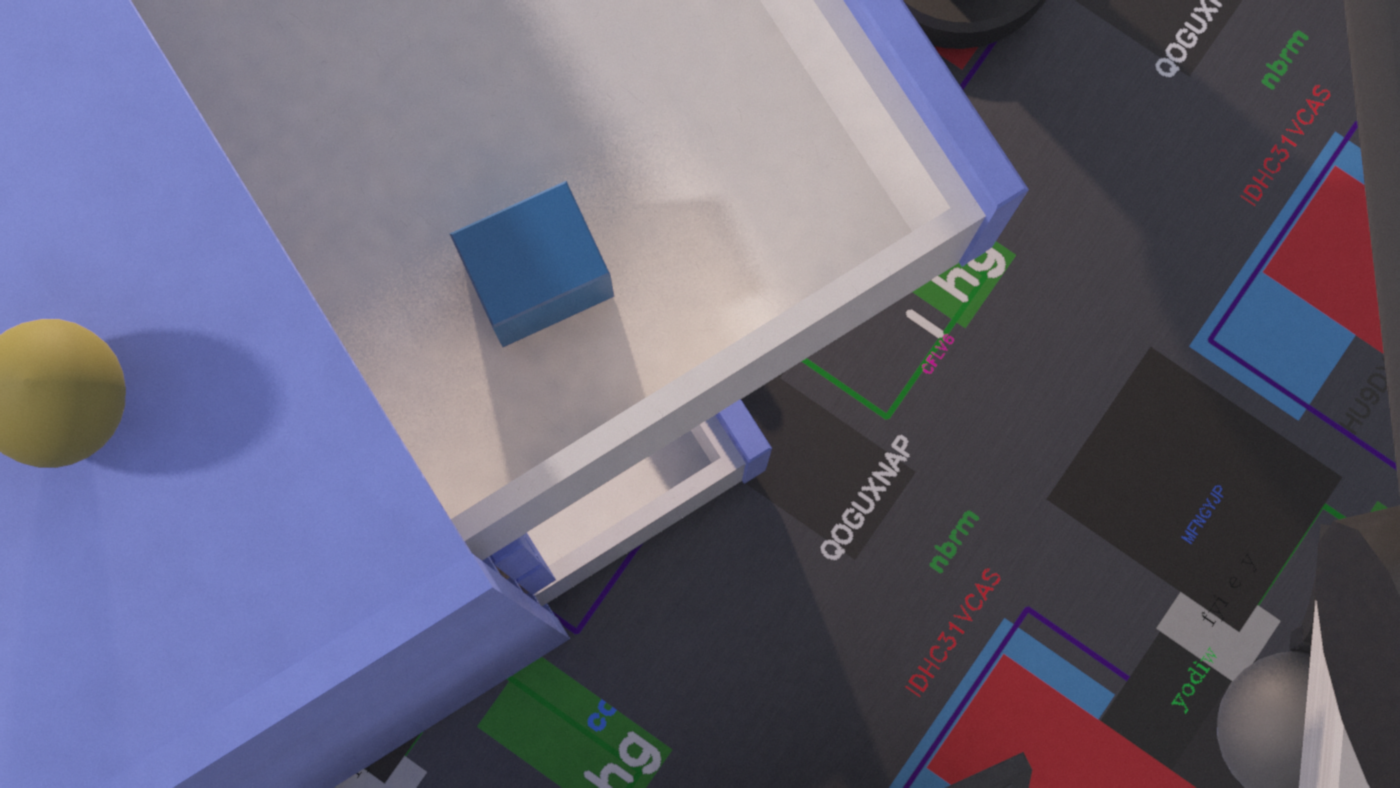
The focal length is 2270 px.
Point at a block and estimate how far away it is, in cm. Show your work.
Pixel: (534, 264)
Opposite edges: (476, 290), (592, 237)
Span in the image = √((592 − 476)² + (290 − 237)²) = 128 px
Real span ≈ 4.2 cm
Distance = focal length × real span ÷ span in the image = 2270 × 4.2 ÷ 128 = 74.5 cm
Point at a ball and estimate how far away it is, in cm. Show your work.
Pixel: (57, 393)
Opposite edges: (62, 466), (63, 320)
Span in the image = √((63 − 62)² + (466 − 320)²) = 146 px
Real span ≈ 4.1 cm
Distance = focal length × real span ÷ span in the image = 2270 × 4.1 ÷ 146 = 63.7 cm
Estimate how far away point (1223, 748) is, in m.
0.83
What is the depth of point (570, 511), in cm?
108.4
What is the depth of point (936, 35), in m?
1.11
